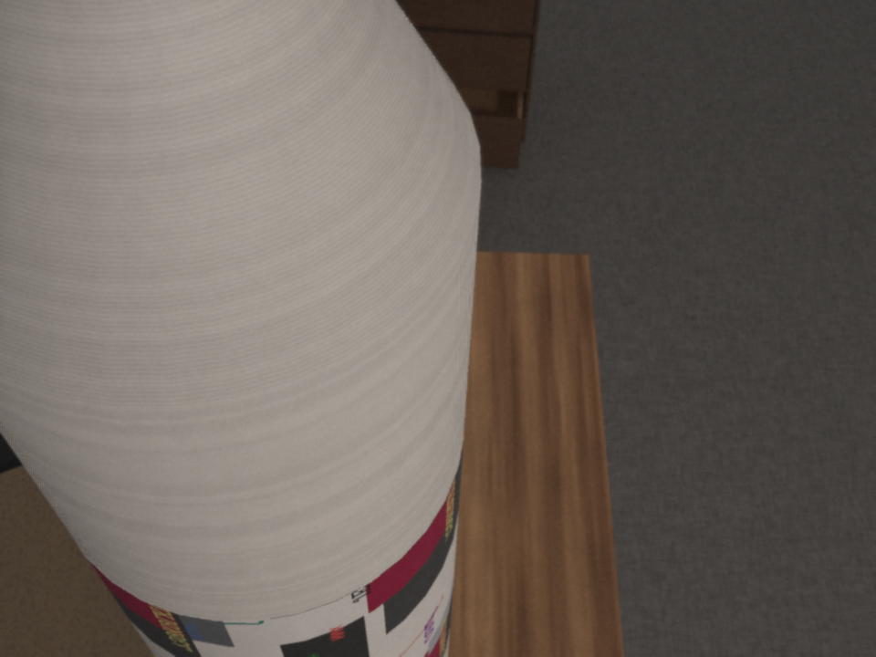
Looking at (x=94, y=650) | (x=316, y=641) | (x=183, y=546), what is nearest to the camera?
(x=183, y=546)

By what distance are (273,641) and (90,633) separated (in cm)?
16.9

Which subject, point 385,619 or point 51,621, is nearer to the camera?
point 385,619

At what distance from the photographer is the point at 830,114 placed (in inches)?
75.20

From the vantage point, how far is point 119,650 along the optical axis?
331mm

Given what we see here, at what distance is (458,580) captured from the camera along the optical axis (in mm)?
352

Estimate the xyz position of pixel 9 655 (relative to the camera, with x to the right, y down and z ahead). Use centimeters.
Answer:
(-14.5, 11.1, 33.0)

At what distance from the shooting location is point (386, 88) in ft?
0.41

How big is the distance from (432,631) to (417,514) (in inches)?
3.24

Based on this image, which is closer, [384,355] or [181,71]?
[181,71]

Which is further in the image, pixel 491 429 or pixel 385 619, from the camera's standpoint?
pixel 491 429

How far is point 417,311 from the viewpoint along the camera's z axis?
0.13m

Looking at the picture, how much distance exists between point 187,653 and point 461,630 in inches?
5.93

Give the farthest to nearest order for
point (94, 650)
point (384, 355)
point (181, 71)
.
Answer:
point (94, 650) > point (384, 355) > point (181, 71)

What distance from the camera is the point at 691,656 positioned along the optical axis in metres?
1.28

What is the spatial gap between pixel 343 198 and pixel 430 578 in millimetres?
124

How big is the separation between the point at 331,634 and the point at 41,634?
18.0cm

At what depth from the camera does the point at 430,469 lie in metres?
0.18

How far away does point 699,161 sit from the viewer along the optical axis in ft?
5.99

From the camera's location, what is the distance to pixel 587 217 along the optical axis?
173.9cm

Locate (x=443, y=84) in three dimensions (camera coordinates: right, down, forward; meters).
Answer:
(0.001, -0.036, 0.145)

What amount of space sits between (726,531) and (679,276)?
1.532 ft

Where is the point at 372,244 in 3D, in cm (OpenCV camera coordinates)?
(-0.8, -1.1, 12.6)
